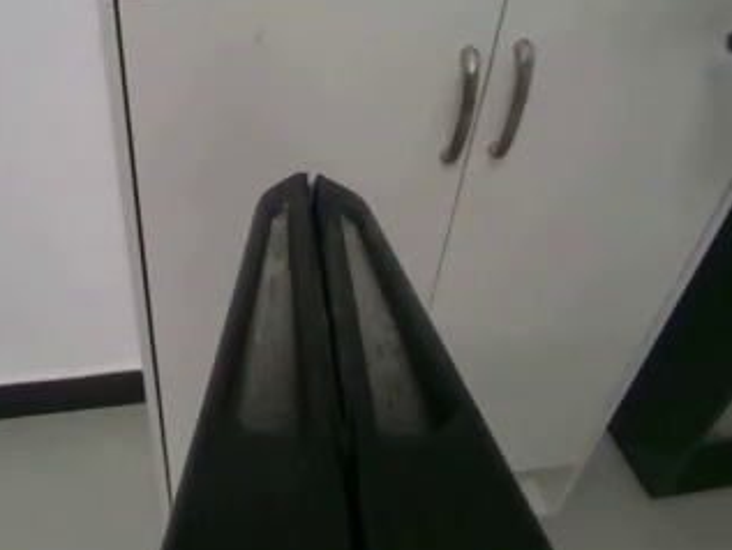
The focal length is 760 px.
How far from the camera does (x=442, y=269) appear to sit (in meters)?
0.57

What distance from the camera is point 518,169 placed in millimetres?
518

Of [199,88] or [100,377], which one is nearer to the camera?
[199,88]

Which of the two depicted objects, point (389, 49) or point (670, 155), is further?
point (670, 155)

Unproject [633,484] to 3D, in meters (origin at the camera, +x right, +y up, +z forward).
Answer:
(0.322, -0.254, 0.998)

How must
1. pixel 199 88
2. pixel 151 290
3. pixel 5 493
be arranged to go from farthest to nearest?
1. pixel 5 493
2. pixel 151 290
3. pixel 199 88

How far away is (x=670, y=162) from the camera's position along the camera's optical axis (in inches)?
21.85

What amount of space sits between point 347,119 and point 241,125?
64 millimetres

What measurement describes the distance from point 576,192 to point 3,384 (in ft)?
2.29

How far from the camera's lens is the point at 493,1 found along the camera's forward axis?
420 millimetres

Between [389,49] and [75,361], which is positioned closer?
[389,49]

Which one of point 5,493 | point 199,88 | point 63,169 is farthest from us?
point 5,493

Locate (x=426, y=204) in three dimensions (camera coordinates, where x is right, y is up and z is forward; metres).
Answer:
(0.039, 0.048, 0.516)

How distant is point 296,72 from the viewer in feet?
1.35

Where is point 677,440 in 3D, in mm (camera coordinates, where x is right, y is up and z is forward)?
(339, -181, 906)

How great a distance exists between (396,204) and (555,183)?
11.3 centimetres

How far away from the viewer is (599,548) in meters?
0.94

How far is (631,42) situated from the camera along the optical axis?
18.47 inches

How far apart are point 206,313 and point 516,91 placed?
0.25 m

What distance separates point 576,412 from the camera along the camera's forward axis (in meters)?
0.78

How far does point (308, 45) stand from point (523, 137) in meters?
0.17

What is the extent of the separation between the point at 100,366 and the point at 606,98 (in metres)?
0.67

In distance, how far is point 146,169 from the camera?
0.42 metres
